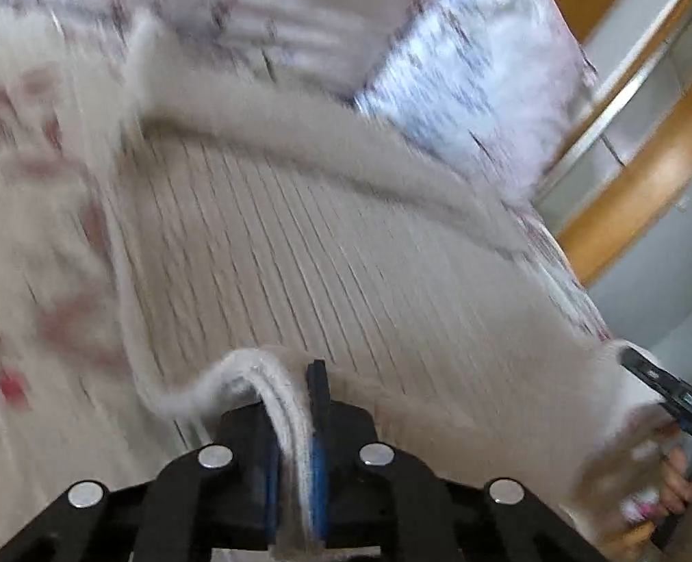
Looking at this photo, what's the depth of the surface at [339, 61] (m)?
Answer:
The depth is 0.435 m.
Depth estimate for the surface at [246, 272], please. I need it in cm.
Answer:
19.7 cm or so.
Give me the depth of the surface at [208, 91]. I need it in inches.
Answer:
The depth is 11.3 in.
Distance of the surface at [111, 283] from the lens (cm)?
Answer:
Approximately 15.3 cm.
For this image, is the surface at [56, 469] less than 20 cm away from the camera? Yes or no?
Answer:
Yes
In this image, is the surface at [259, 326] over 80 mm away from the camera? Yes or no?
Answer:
Yes
